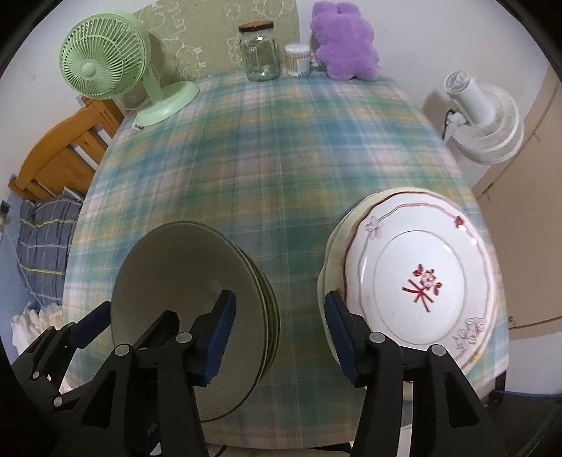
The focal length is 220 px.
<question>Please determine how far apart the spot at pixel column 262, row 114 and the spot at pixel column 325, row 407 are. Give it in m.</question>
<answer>0.421</answer>
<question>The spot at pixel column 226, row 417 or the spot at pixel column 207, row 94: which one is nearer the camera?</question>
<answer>spot at pixel column 226, row 417</answer>
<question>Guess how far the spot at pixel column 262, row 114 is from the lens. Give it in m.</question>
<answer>0.326</answer>
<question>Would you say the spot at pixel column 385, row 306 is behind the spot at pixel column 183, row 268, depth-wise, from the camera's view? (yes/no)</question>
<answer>yes</answer>
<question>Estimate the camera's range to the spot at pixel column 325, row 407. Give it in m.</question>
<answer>0.163</answer>
